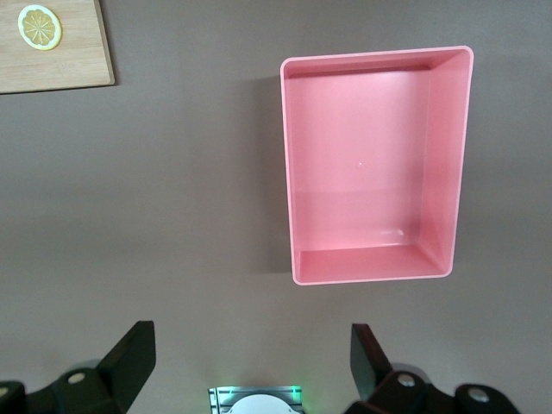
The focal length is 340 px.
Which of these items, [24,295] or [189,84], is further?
[24,295]

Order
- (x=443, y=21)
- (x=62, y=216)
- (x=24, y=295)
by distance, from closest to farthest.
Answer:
1. (x=443, y=21)
2. (x=62, y=216)
3. (x=24, y=295)

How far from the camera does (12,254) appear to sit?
61.0 centimetres

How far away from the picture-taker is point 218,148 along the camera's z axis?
549 millimetres

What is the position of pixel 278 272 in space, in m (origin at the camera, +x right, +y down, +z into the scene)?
(0.000, 0.118, 0.617)

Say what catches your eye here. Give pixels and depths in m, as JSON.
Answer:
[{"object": "board", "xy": [52, 52], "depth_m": 0.493}, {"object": "bin", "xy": [378, 164], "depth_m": 0.553}]

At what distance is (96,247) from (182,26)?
0.406 m

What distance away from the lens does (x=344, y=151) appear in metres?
0.548

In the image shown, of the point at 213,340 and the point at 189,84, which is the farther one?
the point at 213,340

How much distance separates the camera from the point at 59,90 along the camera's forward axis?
52.2 centimetres

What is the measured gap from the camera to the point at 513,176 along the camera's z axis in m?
0.557

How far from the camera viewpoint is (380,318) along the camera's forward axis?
645mm

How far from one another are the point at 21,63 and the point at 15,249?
0.329 m

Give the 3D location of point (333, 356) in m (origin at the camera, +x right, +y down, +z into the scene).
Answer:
(0.112, 0.301, 0.674)

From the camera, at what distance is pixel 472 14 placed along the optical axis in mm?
486

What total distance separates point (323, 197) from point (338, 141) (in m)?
0.096

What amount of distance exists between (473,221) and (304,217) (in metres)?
0.298

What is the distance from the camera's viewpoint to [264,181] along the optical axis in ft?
1.854
